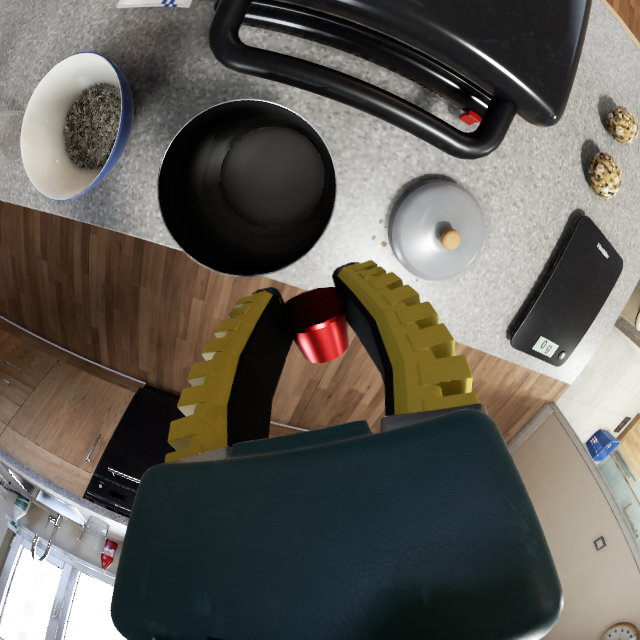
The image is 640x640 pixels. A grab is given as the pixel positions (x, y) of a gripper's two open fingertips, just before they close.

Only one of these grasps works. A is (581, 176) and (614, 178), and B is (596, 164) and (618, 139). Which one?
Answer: A

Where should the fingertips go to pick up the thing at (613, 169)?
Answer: [[594, 145], [606, 202]]

